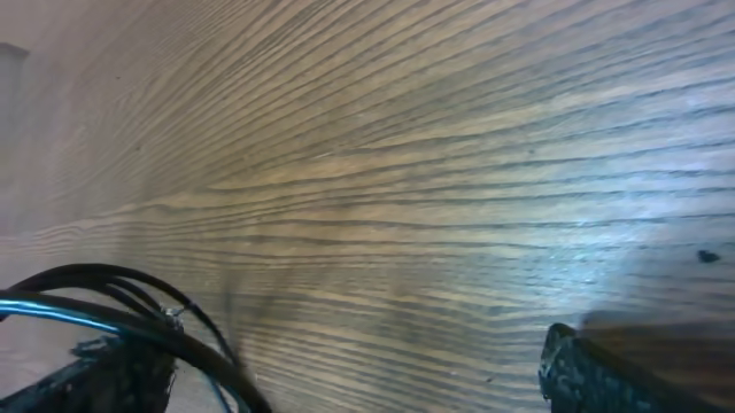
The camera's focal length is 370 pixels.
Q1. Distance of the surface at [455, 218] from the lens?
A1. approx. 0.148 meters

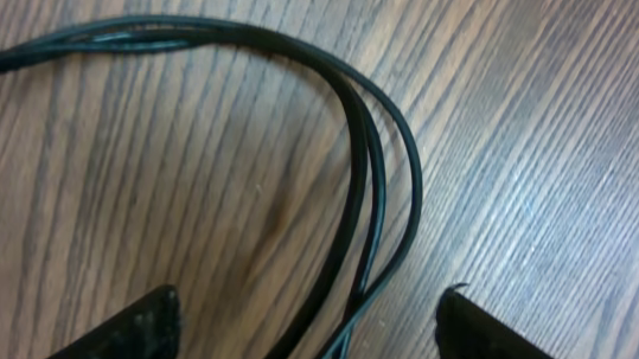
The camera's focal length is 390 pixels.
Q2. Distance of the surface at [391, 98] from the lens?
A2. approx. 0.170 meters

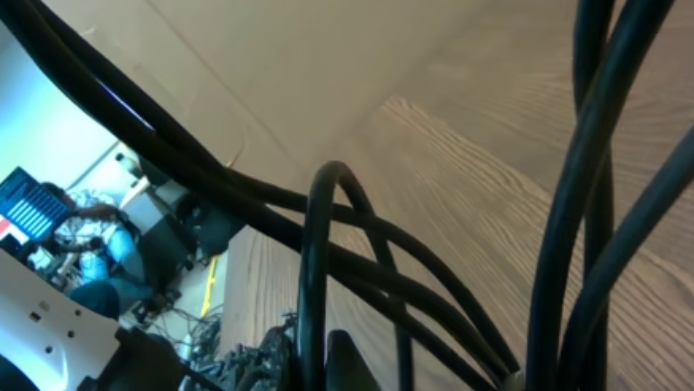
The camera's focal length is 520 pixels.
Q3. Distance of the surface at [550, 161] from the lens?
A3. approx. 0.502 meters

